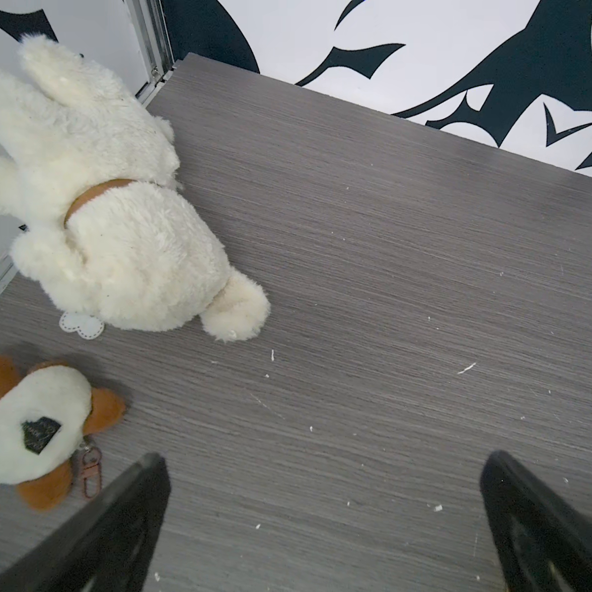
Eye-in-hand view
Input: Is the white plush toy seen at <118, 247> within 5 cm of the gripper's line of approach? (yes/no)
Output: no
